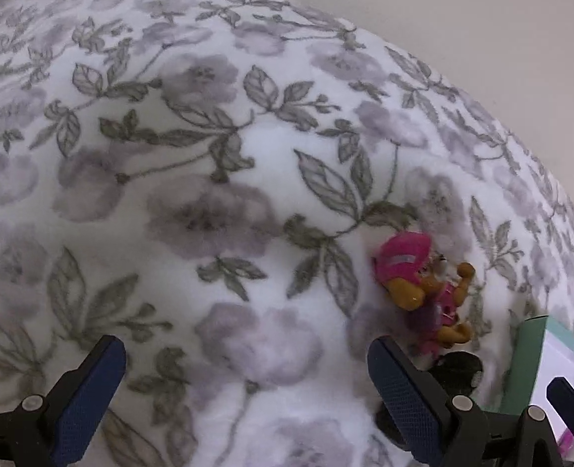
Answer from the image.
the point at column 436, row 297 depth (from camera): 159mm.
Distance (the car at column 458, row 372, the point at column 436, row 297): 48mm.
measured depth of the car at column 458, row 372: 147mm.
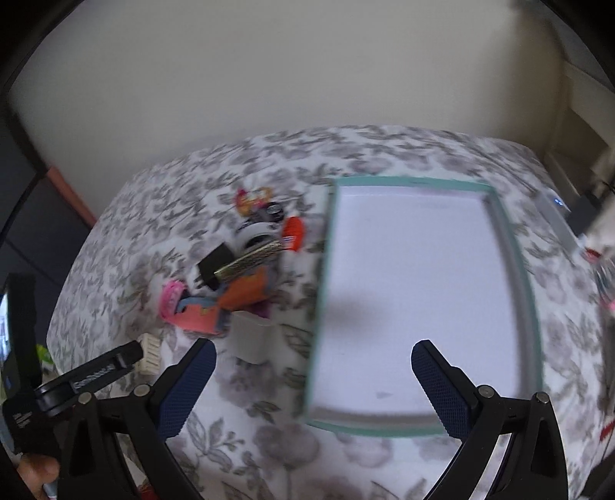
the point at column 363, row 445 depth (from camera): 170mm.
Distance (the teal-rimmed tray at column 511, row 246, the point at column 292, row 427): 322mm.
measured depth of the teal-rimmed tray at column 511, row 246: 214mm.
